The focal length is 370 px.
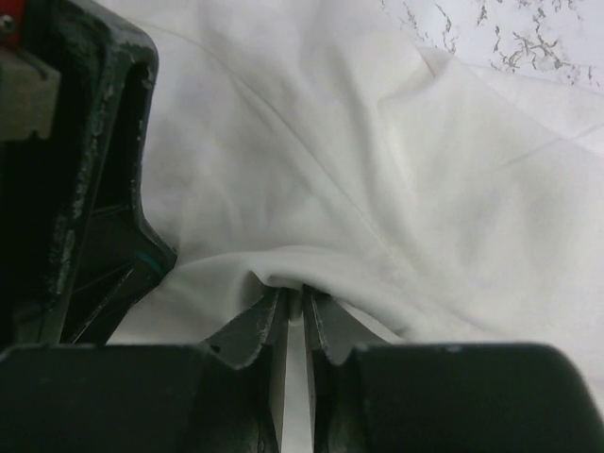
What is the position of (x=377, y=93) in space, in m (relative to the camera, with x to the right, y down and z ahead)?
(0.033, -0.057, 0.157)

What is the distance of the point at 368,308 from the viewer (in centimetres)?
13.1

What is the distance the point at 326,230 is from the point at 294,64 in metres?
0.076

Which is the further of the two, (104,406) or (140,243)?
(140,243)

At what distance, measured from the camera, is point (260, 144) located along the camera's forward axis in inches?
6.38

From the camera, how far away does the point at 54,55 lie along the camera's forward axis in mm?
51

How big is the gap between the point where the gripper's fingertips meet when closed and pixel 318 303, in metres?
0.041

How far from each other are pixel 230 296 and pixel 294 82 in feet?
0.309

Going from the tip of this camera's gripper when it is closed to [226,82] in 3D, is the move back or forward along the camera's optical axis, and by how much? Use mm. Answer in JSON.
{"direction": "forward", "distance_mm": 22}

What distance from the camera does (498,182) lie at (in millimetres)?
152

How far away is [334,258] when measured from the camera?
0.141 metres

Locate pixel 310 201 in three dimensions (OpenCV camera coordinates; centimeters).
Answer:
(0.4, -1.1, 14.9)

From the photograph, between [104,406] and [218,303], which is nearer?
[104,406]

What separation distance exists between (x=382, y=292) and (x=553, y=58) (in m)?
0.131

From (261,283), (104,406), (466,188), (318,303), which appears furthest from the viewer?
(466,188)

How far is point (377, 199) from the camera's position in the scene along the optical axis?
14.6 cm

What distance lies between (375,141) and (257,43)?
72 mm

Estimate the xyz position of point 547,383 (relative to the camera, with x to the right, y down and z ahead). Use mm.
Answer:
(21, 13, 32)

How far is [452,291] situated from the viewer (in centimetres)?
14.1

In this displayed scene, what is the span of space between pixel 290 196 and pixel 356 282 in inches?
1.78

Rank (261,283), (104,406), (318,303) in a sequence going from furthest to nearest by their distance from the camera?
1. (261,283)
2. (318,303)
3. (104,406)

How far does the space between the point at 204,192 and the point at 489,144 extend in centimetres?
12.5

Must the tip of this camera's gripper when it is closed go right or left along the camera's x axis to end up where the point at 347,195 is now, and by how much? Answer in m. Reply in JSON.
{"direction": "right", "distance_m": 0.021}

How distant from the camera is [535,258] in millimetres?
146

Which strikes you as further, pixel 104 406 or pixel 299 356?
pixel 299 356

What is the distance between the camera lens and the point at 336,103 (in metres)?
0.155

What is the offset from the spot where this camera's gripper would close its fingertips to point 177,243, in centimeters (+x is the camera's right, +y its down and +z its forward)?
(-5.1, -1.4, 1.1)
